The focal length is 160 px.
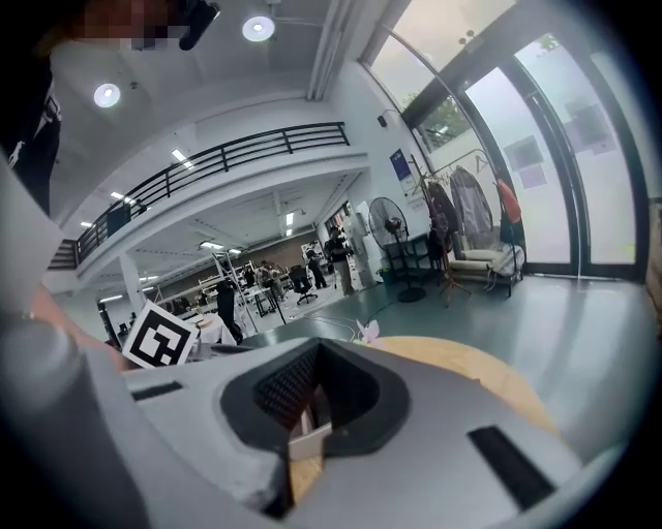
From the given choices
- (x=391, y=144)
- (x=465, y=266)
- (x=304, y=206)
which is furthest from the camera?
(x=304, y=206)

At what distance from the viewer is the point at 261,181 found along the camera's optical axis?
91.99 inches

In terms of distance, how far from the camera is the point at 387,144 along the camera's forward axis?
7.147 feet

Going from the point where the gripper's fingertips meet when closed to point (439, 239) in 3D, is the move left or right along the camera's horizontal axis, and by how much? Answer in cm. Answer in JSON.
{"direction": "right", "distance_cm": 159.8}

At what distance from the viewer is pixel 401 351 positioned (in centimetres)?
34.8

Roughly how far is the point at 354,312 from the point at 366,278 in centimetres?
142.9

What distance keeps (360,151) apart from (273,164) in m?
1.740

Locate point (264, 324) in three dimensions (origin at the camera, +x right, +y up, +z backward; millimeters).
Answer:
(-1350, -1397, -3335)

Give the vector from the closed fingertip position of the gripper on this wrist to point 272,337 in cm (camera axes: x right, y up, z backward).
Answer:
(-83.6, -117.0, -229.8)

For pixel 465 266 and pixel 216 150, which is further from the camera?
pixel 216 150

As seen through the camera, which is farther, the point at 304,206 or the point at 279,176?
the point at 304,206

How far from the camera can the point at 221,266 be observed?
2452mm

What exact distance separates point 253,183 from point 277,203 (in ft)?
4.019

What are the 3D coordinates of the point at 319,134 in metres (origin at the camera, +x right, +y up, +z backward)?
(-0.085, 2.789, -2.790)

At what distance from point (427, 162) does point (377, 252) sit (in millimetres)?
1808

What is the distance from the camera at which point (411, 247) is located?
2305 millimetres

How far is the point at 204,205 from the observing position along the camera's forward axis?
2123 mm

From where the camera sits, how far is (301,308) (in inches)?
148.70

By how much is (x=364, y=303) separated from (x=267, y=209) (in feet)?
10.896

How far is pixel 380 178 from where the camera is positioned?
271.4 cm

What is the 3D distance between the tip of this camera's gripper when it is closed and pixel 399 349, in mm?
370

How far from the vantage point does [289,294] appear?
522.4cm

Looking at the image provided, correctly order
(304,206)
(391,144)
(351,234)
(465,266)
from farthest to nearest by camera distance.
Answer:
(304,206) > (351,234) > (391,144) > (465,266)

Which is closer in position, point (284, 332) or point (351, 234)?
point (284, 332)

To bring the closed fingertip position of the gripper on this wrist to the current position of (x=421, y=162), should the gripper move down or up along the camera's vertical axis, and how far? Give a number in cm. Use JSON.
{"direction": "up", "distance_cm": 161.0}

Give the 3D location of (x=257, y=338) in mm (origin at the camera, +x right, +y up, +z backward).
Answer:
(-1187, -1336, -2536)

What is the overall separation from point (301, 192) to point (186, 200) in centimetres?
254.2
